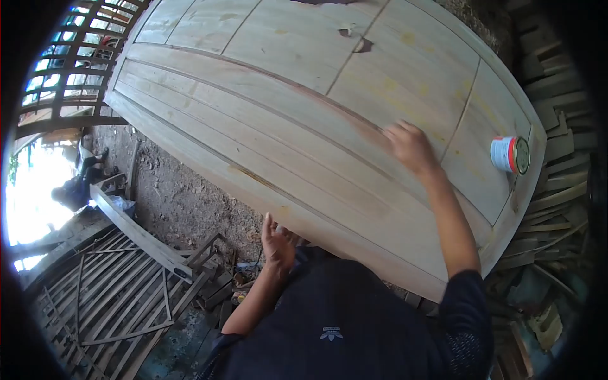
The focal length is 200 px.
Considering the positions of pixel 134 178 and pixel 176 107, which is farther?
pixel 134 178

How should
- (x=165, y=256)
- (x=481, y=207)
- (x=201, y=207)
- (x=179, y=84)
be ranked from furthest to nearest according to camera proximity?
(x=201, y=207), (x=165, y=256), (x=179, y=84), (x=481, y=207)

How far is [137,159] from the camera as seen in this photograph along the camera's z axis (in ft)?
4.741

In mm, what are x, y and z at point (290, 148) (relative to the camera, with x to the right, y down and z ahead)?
(-40, -116, 462)

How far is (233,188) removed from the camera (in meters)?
0.502

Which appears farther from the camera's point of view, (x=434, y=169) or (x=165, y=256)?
(x=165, y=256)

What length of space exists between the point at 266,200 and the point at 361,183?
0.242 meters

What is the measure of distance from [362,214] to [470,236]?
0.897 feet

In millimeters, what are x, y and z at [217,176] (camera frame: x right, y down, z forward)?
(-250, -54, 500)

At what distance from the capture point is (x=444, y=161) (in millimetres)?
408

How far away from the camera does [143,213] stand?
1.639m

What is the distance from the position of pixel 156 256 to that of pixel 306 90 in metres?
1.552

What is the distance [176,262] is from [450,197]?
4.957 feet

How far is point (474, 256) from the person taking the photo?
271 millimetres

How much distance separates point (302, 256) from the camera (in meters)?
0.541

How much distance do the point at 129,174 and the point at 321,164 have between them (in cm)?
231.1

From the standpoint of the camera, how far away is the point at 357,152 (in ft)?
1.449

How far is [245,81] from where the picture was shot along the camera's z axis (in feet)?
1.416

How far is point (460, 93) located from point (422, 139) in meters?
0.257

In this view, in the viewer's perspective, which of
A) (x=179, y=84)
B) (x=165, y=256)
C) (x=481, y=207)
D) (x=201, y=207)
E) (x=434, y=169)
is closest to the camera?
(x=434, y=169)

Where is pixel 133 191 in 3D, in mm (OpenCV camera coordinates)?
(-1991, -50, 1567)

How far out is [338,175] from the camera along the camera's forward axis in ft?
1.511

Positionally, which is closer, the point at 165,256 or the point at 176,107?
the point at 176,107
